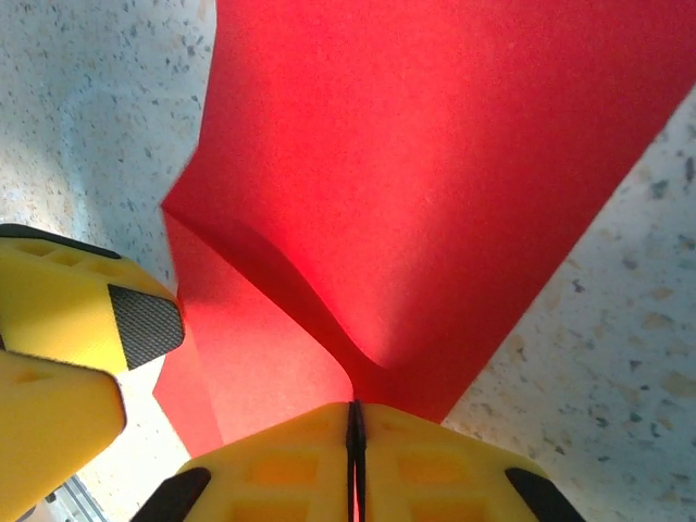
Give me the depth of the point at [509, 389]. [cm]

8.1 centimetres

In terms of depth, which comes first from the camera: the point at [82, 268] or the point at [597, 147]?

The point at [597, 147]

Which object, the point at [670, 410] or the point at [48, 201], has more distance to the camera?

The point at [48, 201]

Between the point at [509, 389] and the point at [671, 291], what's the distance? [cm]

3.3 centimetres

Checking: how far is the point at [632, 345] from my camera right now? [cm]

6.6 centimetres

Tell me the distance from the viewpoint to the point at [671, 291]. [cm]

6.1 centimetres

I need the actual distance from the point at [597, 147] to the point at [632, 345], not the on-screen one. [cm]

3.1 centimetres

